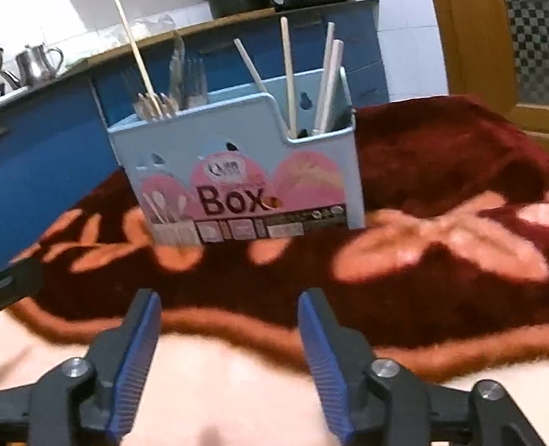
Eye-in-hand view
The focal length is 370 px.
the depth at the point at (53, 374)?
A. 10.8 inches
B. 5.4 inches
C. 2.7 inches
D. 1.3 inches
C.

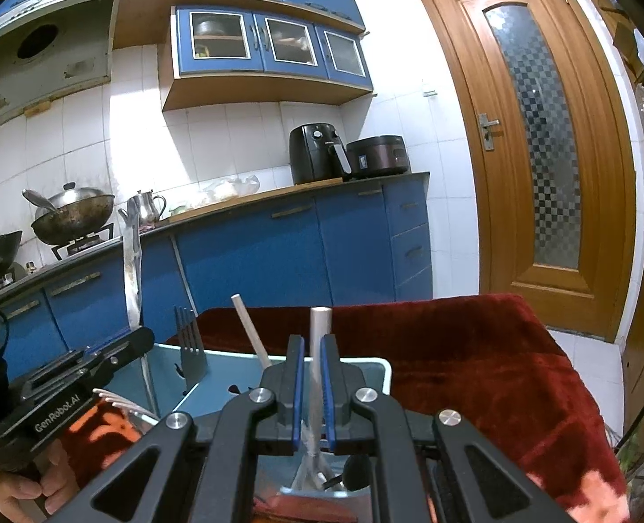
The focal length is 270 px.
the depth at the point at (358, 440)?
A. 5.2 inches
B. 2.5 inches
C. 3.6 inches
B.

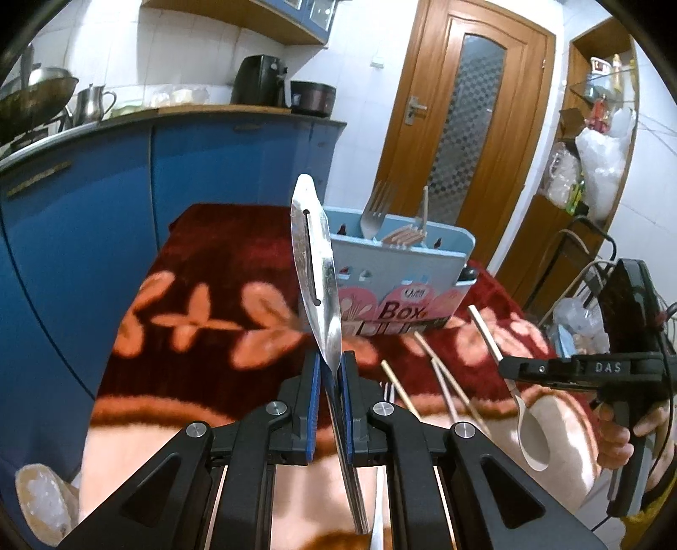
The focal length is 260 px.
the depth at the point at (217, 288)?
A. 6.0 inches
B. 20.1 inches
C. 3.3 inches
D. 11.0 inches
D.

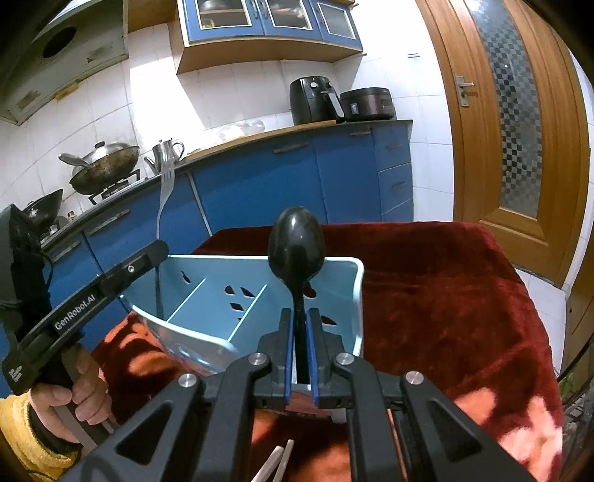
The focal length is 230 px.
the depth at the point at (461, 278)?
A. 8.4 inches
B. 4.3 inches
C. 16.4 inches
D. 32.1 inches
A.

